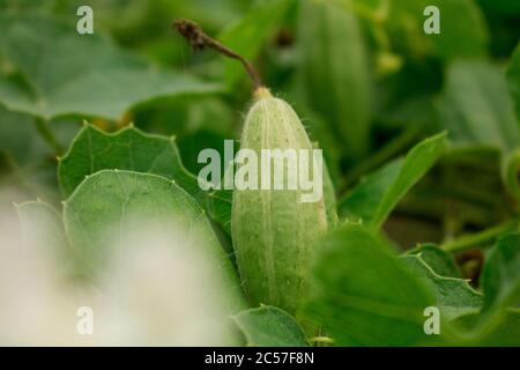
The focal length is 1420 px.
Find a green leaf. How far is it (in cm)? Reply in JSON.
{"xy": [138, 212], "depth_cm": 54.2}
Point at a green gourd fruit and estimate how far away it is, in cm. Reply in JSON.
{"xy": [275, 213], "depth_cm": 53.7}
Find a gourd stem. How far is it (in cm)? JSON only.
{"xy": [215, 45], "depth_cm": 58.2}
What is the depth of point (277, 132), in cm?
54.5
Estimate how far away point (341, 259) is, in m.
0.490
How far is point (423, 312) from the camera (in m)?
0.499
